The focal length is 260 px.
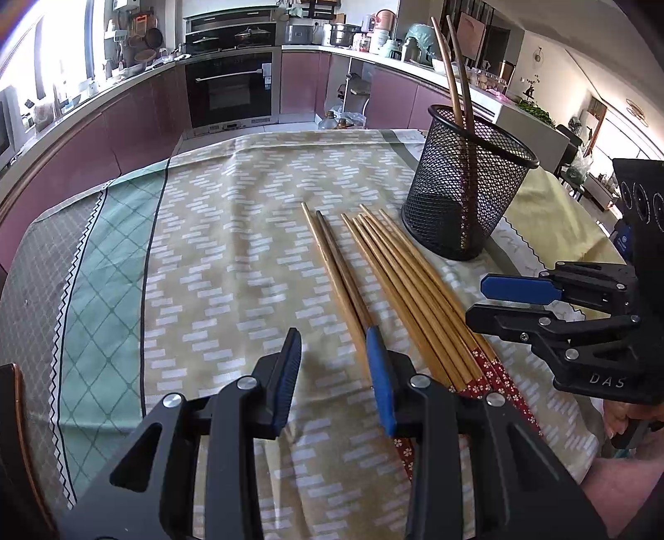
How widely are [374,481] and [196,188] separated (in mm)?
261

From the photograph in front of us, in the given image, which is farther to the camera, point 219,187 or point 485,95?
point 485,95

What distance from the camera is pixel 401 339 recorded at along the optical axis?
141mm

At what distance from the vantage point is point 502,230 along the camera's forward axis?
22.3cm

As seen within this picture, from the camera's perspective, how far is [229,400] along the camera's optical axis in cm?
6.9

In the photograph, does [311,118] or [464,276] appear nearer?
[464,276]

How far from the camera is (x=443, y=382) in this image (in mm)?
121

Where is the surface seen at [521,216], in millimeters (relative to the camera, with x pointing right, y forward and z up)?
(231, 249, 65)

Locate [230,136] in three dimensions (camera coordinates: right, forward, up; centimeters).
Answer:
(-89.3, 186.5, 113.9)

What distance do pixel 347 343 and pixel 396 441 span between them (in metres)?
0.060

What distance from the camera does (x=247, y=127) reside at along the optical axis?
78.72 inches

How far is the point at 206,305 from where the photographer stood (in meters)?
0.139

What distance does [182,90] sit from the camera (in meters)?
1.449

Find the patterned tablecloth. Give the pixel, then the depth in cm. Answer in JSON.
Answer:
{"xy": [233, 249], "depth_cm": 16.8}

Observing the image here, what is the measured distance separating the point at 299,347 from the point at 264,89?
2.379 metres

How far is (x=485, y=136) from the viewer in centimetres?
16.9

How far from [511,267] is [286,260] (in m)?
0.193

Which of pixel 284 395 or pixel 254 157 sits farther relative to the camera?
pixel 254 157
